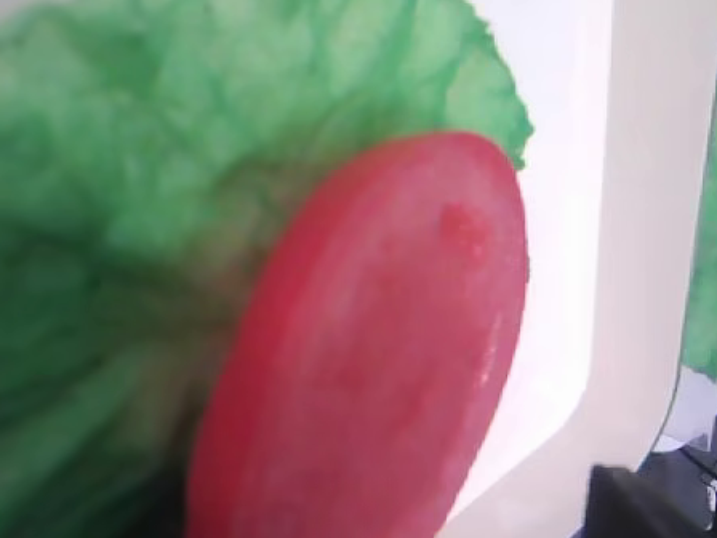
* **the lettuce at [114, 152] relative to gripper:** left 3.6 centimeters, up 5.4 centimeters, back 0.9 centimeters
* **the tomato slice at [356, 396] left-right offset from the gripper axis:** left 0.8 centimeters
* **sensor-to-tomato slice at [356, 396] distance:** 10.5 centimeters
